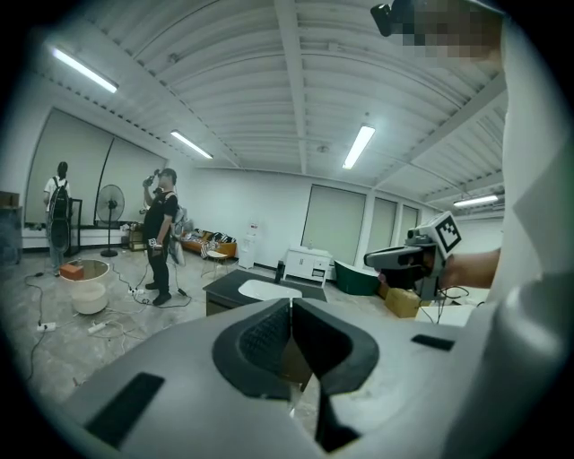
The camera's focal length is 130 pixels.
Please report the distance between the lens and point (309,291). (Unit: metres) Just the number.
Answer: 1.05
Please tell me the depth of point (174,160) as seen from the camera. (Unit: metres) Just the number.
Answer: 3.25
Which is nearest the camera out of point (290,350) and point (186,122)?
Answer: point (290,350)
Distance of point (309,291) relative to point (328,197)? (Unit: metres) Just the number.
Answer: 3.06
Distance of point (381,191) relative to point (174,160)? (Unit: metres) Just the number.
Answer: 6.32
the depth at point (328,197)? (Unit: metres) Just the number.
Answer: 3.59
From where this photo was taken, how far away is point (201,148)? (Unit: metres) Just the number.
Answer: 2.42
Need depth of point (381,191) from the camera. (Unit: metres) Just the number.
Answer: 3.30
